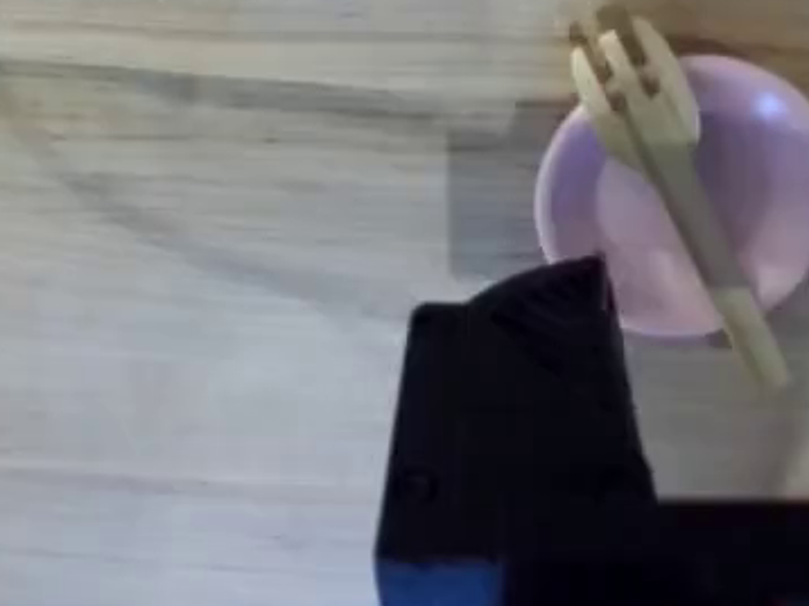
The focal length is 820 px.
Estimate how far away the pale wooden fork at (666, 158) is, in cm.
22.2
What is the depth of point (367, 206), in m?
0.23
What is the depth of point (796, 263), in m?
0.22
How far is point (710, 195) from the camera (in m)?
0.22
